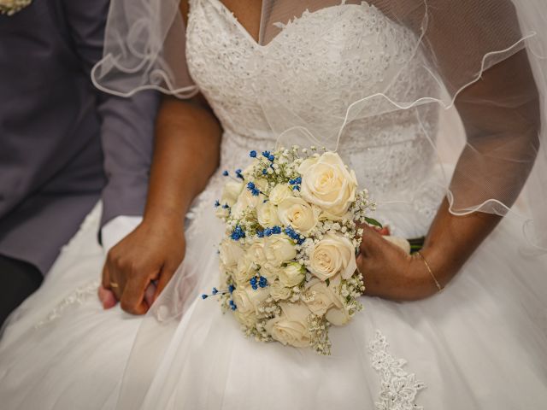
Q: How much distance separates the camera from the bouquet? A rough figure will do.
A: 36 inches
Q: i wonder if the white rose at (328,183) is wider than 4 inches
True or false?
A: False
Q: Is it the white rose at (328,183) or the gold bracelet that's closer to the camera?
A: The white rose
